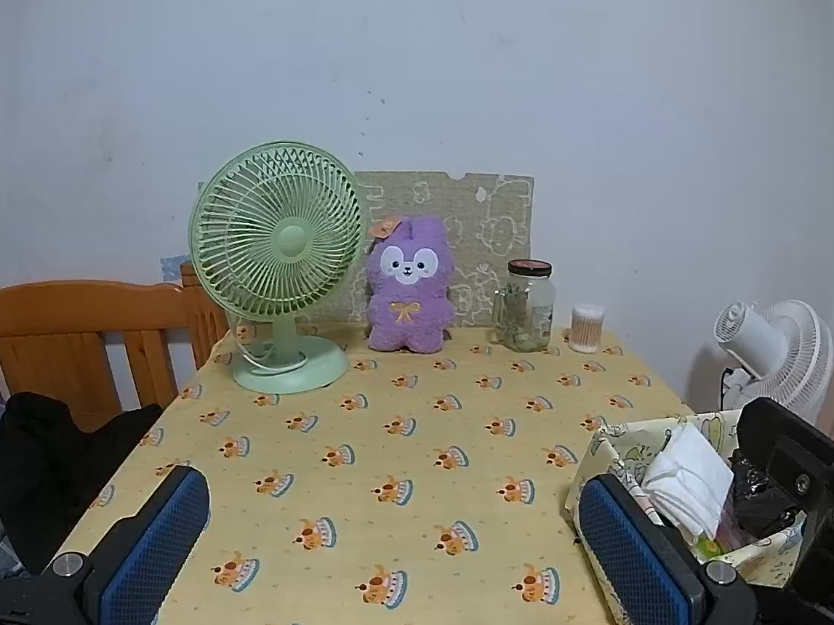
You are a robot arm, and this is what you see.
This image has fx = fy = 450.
Answer: to be horizontally centred in the photo, the green fan moves right.
If the purple plush toy were picked up and set down at the green fan, it would have traveled across the image to the left.
